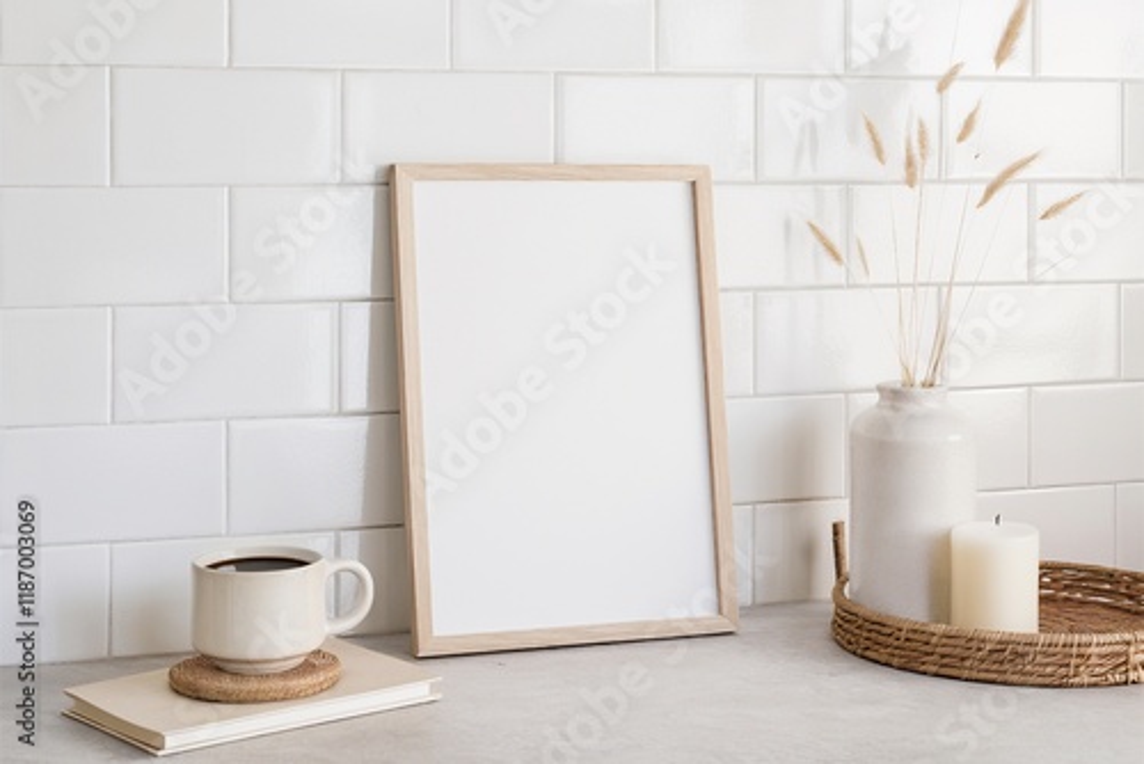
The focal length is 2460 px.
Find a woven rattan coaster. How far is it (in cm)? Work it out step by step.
Pixel: (255, 685)
Edge pixels: (172, 685), (339, 675)
Size in pixels = √((339 − 172)² + (685 − 675)²) = 167 px
Actual size ≈ 10.4 cm
Distance = focal length × actual size ÷ size in pixels = 2460 × 10.4 ÷ 167 = 153.2 cm
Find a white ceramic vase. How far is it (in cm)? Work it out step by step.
Pixel: (909, 499)
Edge pixels: (900, 616), (918, 387)
Size in pixels = √((918 − 900)² + (616 − 387)²) = 230 px
Actual size ≈ 15.7 cm
Distance = focal length × actual size ÷ size in pixels = 2460 × 15.7 ÷ 230 = 167.9 cm
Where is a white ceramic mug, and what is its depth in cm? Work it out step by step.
Pixel: (268, 607)
Edge pixels: (193, 618), (371, 589)
Size in pixels = √((371 − 193)² + (618 − 589)²) = 180 px
Actual size ≈ 11.3 cm
Distance = focal length × actual size ÷ size in pixels = 2460 × 11.3 ÷ 180 = 154.4 cm
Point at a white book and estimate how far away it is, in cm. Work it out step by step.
Pixel: (239, 721)
Edge pixels: (65, 712), (440, 680)
Size in pixels = √((440 − 65)² + (712 − 680)²) = 376 px
Actual size ≈ 23.3 cm
Distance = focal length × actual size ÷ size in pixels = 2460 × 23.3 ÷ 376 = 152.4 cm
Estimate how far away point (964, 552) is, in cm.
165.7
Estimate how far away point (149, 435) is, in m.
1.67
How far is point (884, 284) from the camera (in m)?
1.85
